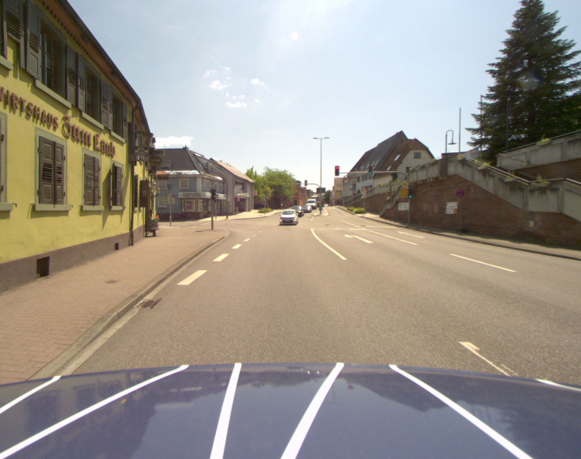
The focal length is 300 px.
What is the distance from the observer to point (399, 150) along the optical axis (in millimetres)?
66710

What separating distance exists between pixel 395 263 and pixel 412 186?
23.8 m

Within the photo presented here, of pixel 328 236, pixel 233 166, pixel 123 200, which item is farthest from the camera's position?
pixel 233 166

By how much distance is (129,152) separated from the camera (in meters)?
10.5

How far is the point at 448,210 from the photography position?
83.1ft

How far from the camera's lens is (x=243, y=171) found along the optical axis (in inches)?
2502

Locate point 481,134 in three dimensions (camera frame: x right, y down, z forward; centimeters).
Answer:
(1640, -857, 2975)

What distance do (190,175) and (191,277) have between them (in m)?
36.5

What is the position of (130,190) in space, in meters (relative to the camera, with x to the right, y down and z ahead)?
(-6.34, -1.51, 10.91)

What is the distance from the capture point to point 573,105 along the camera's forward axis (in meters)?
25.3

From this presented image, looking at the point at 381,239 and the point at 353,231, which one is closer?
the point at 381,239

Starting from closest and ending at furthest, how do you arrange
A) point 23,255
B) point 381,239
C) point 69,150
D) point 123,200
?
point 23,255 < point 69,150 < point 123,200 < point 381,239

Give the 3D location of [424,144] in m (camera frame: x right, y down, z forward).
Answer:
(24.06, -16.07, 60.80)

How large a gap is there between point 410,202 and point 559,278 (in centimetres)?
2577

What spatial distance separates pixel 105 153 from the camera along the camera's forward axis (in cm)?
847

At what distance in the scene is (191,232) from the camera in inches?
836

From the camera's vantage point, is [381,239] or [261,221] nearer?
[381,239]

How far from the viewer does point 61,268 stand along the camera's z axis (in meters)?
6.17

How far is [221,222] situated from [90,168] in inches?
1089

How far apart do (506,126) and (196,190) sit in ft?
110

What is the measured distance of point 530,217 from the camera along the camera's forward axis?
1697 centimetres

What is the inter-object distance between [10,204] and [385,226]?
2895 centimetres

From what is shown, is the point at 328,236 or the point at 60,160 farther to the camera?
the point at 328,236
